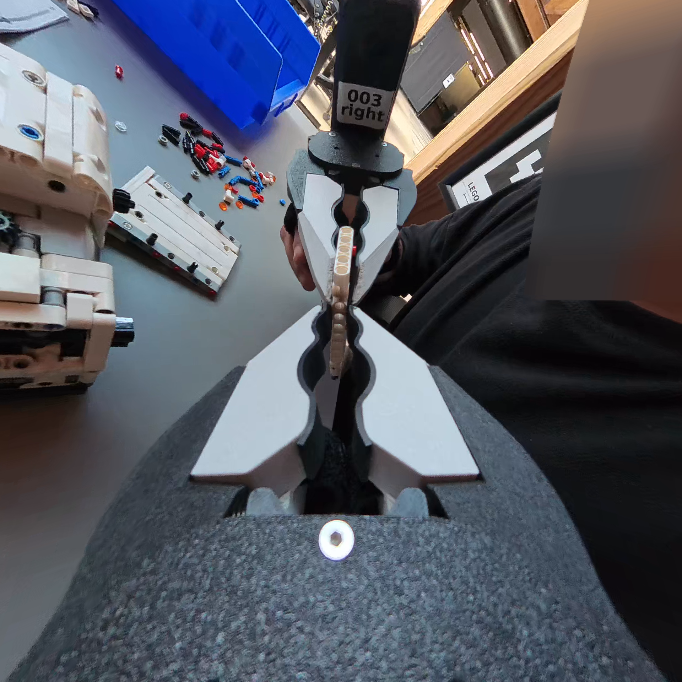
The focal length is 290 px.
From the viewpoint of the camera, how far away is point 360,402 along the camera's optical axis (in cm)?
8.3

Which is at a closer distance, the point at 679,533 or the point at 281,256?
the point at 679,533

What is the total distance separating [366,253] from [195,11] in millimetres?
370

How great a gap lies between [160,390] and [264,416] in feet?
0.505

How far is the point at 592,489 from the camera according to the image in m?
0.185

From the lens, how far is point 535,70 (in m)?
0.577

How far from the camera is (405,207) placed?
193 millimetres

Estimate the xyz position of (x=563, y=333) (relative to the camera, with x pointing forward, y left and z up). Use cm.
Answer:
(23.1, -18.0, 0.6)

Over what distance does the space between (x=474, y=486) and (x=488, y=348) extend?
238 mm

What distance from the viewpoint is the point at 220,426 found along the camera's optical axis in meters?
0.075

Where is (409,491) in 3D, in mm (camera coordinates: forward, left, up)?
(60, -14, -32)

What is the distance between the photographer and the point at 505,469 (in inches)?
2.57

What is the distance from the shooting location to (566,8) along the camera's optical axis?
13.310 feet

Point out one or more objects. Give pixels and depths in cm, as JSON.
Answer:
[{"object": "single white perforated beam assembly", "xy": [341, 280], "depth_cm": 13.2}, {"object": "blue bin", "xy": [236, 51], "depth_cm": 32.1}, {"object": "flat white panel", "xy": [177, 228], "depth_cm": 23.9}, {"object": "grey table", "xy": [177, 332], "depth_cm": 21.7}]

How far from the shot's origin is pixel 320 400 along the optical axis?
29.2 cm

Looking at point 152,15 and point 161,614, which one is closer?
point 161,614

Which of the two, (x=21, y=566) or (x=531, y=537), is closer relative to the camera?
(x=531, y=537)

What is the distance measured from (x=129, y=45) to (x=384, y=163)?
33.4cm
